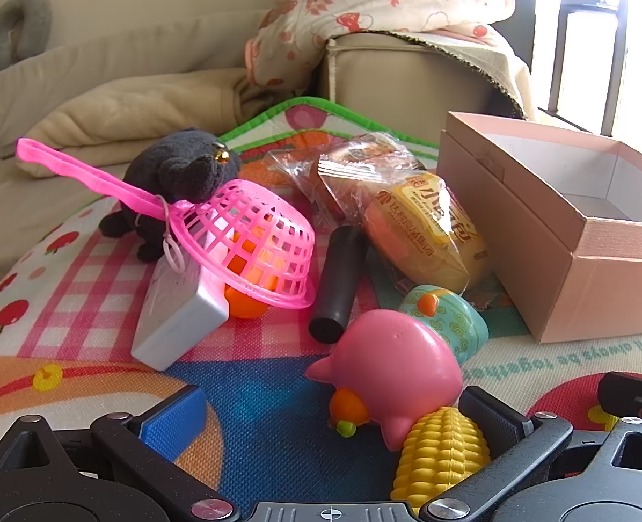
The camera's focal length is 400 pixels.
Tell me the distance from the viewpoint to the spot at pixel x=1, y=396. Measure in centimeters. Around 14.0 centimeters
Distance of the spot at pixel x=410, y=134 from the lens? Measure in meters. Around 0.446 meters
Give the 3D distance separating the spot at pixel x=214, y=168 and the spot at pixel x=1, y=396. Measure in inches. Around 6.0 inches
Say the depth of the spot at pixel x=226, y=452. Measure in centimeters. Around 13.3 centimeters
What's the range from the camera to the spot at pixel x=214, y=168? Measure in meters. Around 0.168 meters
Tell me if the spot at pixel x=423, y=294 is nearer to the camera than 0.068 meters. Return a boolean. False
